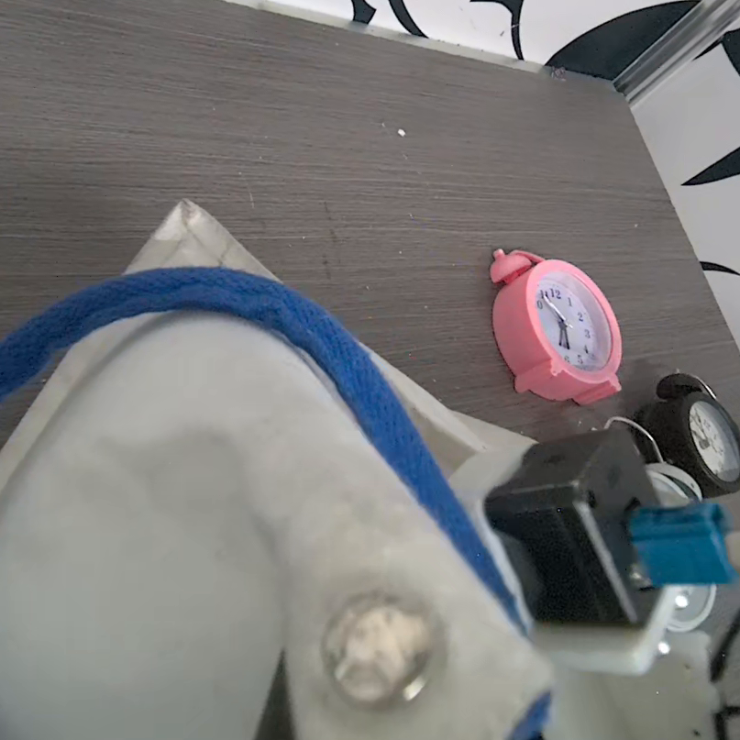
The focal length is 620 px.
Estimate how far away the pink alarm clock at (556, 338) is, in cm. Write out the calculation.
Actual span ≈ 11.0 cm
Edges: (552, 259), (560, 399)
Apparent span = √((560 - 552)² + (399 - 259)²) = 140 px
Distance from the camera = focal length × actual span / apparent span = 620 × 11.0 / 140 = 48.7 cm
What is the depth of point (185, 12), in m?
0.500
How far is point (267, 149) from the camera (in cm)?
48.3
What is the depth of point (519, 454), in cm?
15.0
